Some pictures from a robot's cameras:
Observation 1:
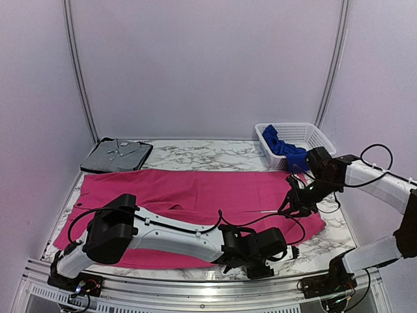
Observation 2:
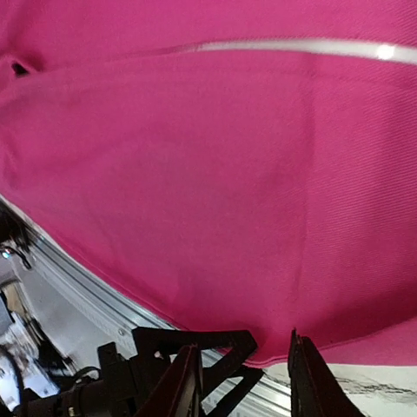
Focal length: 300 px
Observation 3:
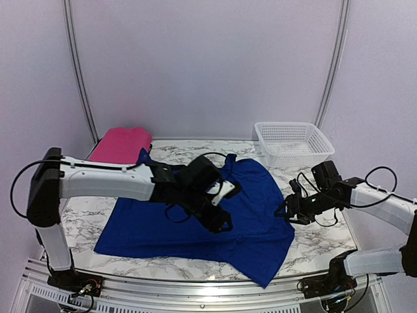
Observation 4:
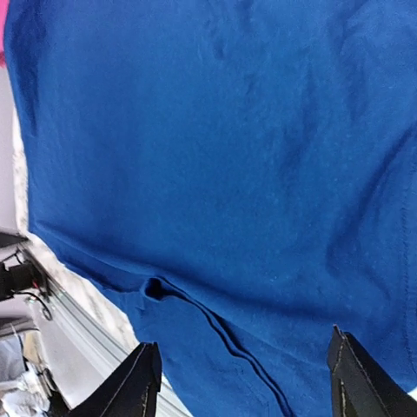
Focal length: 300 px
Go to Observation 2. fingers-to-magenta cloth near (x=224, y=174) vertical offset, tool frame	Up by 0.031 meters.
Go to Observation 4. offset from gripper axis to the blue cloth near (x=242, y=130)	Right by 0.004 meters, up by 0.053 meters.
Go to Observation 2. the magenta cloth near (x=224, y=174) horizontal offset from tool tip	Left by 0.006 meters.
